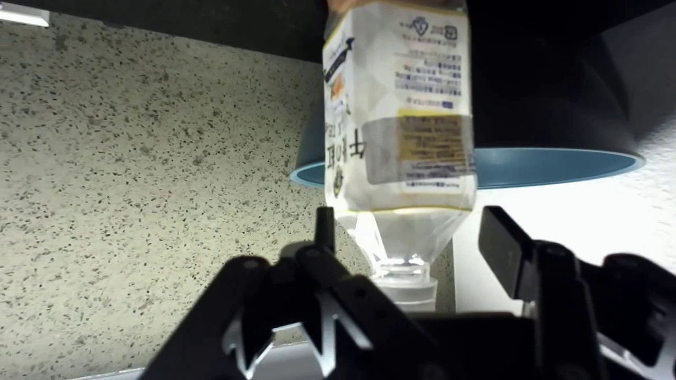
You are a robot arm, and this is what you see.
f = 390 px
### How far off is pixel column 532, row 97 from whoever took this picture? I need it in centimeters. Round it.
24 centimeters

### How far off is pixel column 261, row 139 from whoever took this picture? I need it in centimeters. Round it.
44 centimeters

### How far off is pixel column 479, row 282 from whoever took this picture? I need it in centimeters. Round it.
52 centimeters

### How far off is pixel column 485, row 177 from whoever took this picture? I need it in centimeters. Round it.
47 centimeters

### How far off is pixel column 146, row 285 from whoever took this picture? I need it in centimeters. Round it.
38 centimeters

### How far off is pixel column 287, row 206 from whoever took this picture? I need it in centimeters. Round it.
45 centimeters

